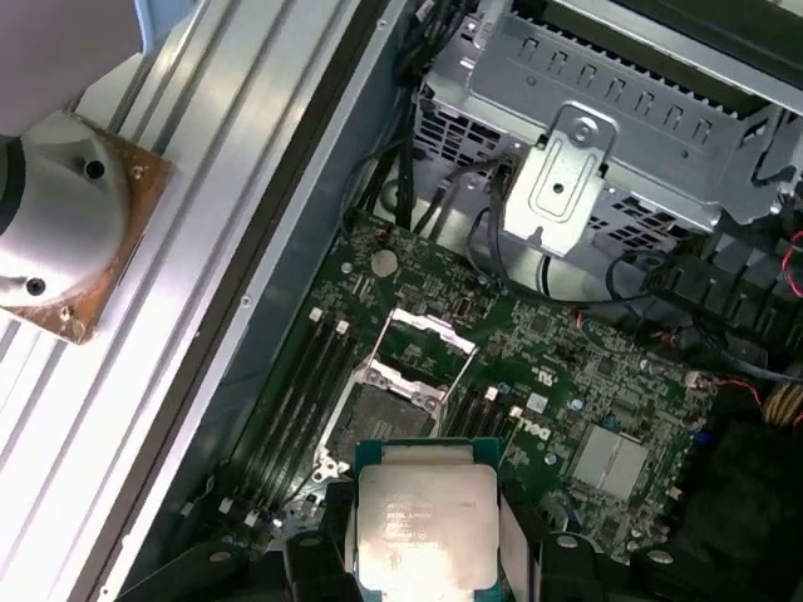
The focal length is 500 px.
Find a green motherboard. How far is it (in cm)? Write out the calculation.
Pixel: (597, 419)
Endpoints: (284, 346), (660, 515)
Size in the image = sqrt((660 - 284)**2 + (515 - 346)**2) = 412 px
Physical size ~ 30.3 cm
Depth = focal length * physical size / size in the image = 500 * 30.3 / 412 = 36.8 cm
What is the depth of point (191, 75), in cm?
39.6
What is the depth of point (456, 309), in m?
0.366
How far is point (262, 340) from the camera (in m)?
0.302
